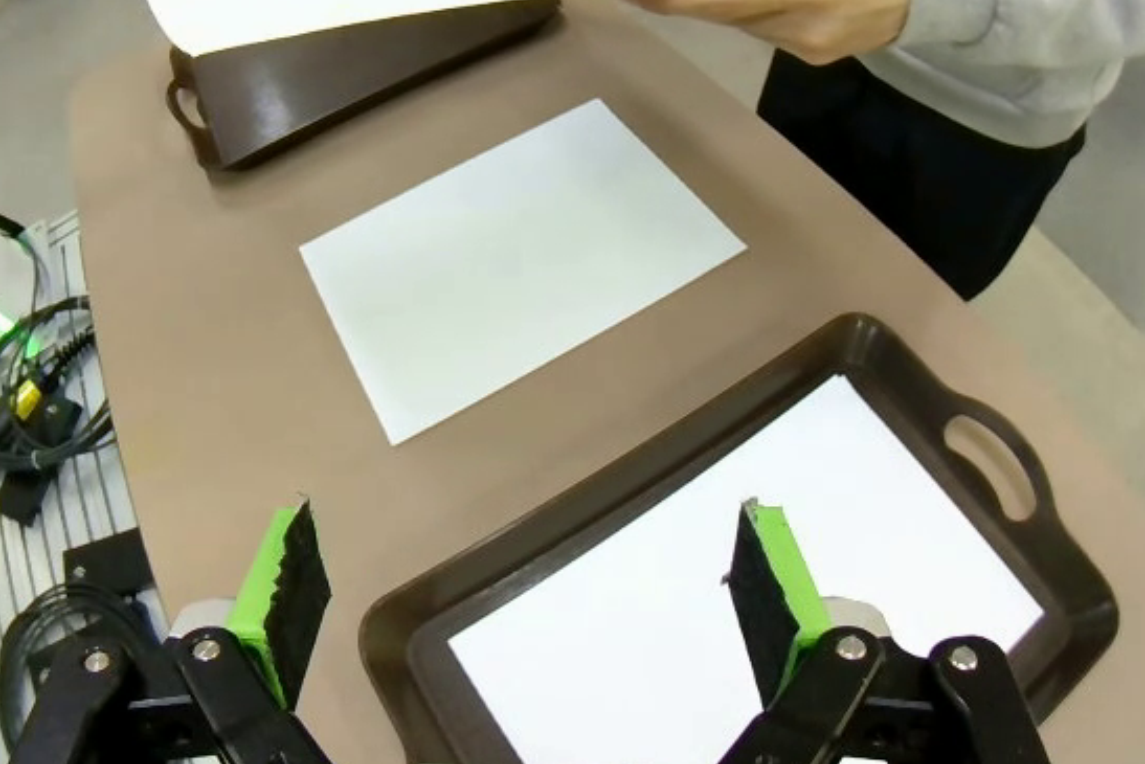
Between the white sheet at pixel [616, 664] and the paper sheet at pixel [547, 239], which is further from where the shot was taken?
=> I'd go with the paper sheet.
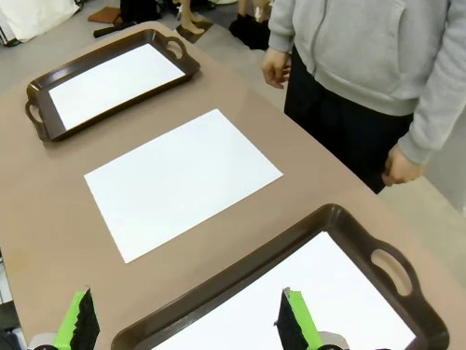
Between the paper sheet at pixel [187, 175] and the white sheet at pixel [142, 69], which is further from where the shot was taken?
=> I'd go with the white sheet.
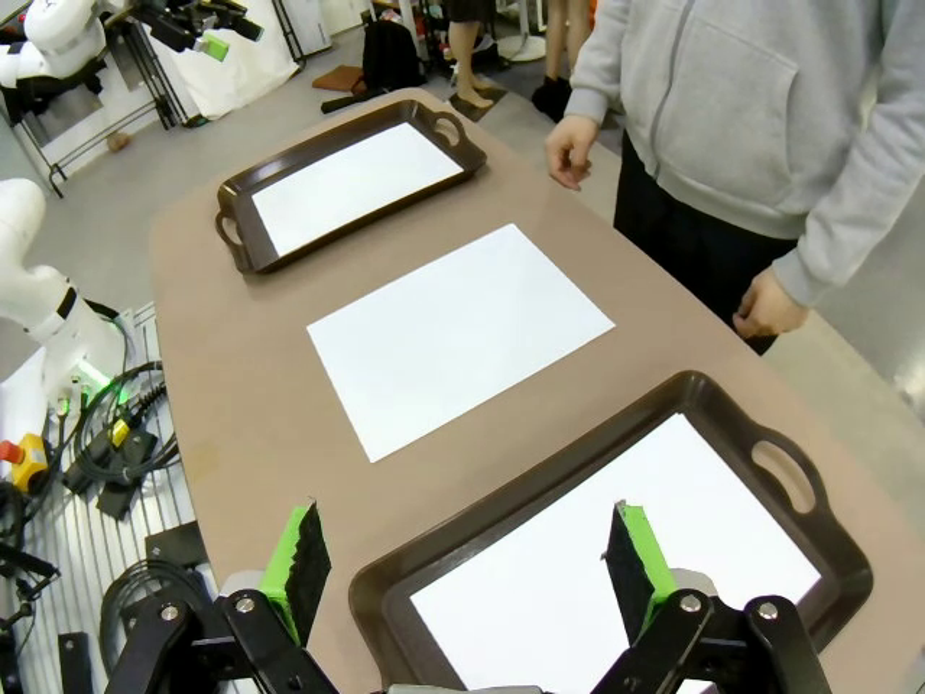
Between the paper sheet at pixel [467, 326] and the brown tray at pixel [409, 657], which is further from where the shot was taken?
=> I'd go with the paper sheet.
